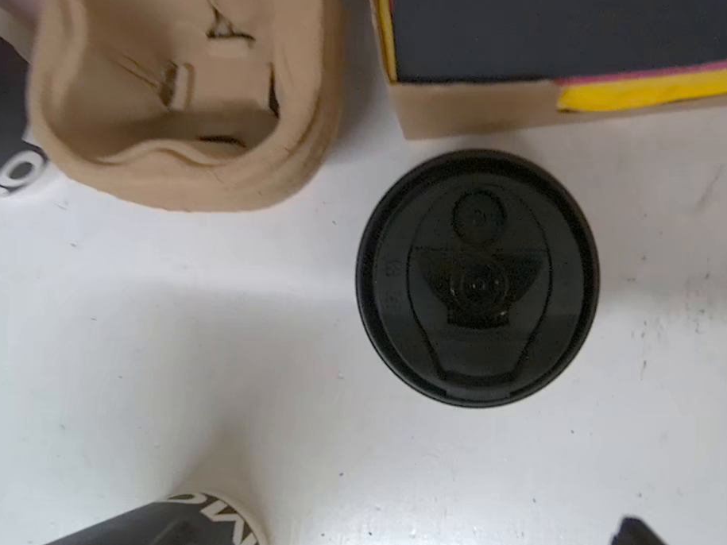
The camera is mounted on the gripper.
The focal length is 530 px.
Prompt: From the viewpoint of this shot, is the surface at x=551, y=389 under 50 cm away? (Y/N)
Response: Y.

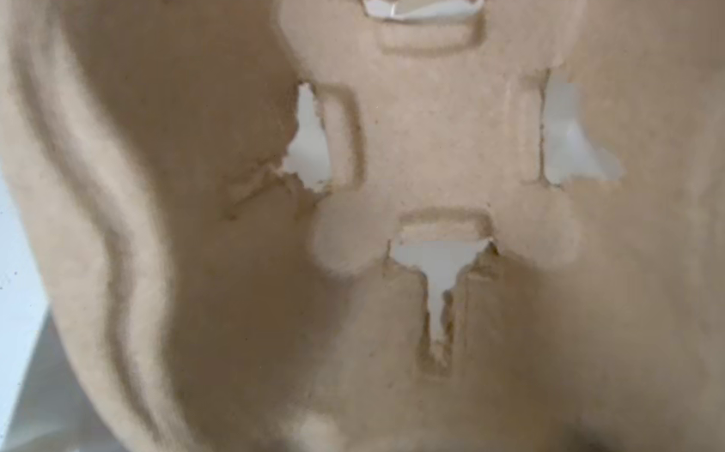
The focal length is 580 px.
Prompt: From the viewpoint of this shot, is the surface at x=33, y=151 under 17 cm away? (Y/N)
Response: Y.

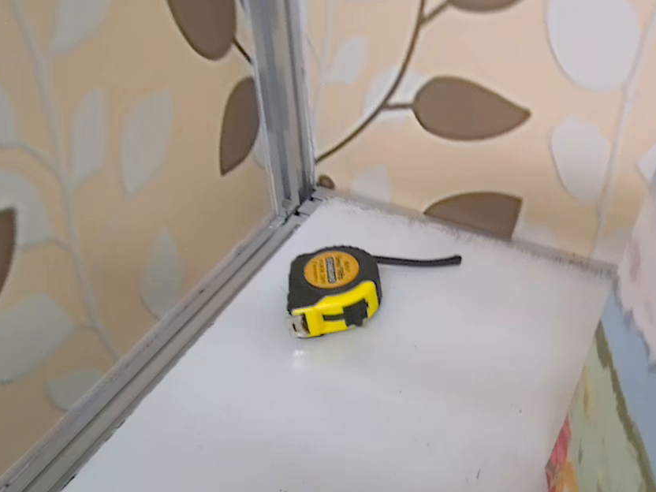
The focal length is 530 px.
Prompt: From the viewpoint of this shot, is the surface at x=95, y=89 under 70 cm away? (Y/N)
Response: Y.

